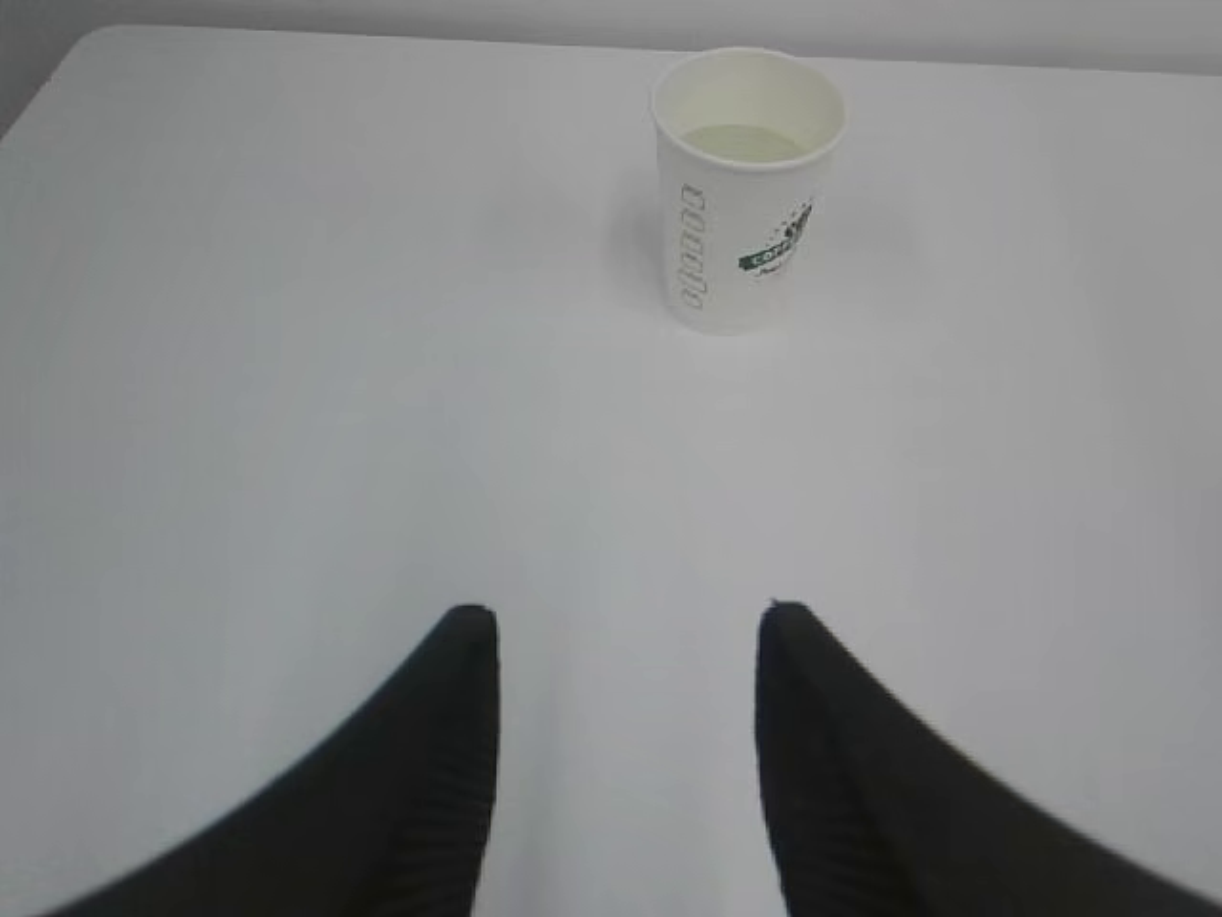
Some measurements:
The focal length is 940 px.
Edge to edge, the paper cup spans 7.1 cm.
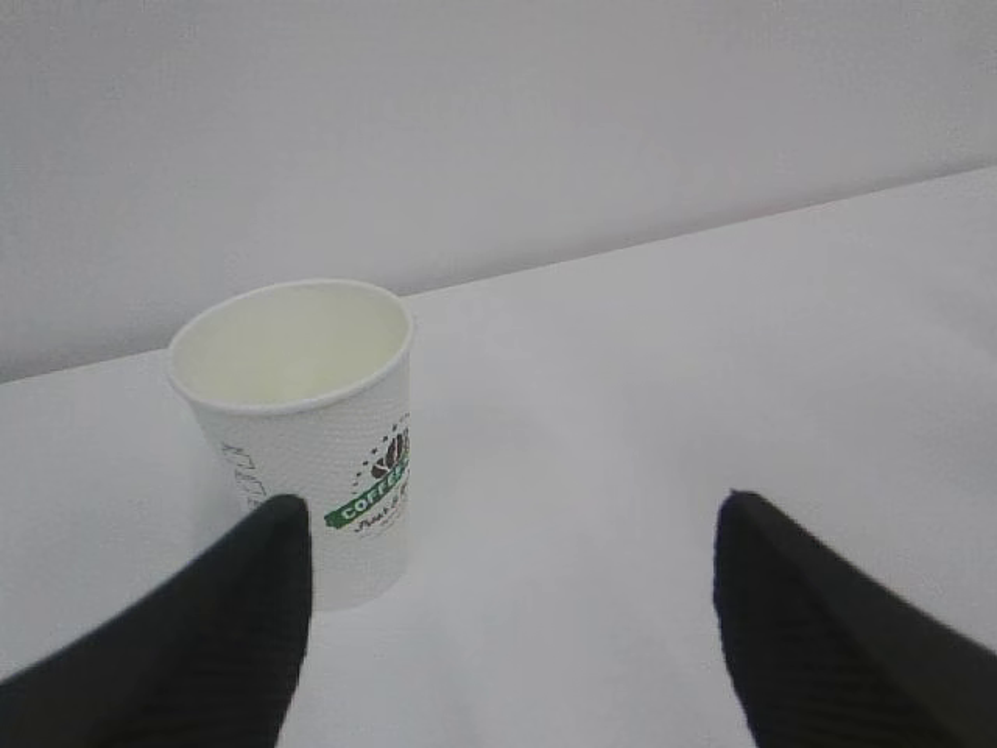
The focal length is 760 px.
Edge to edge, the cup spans 7.1 cm.
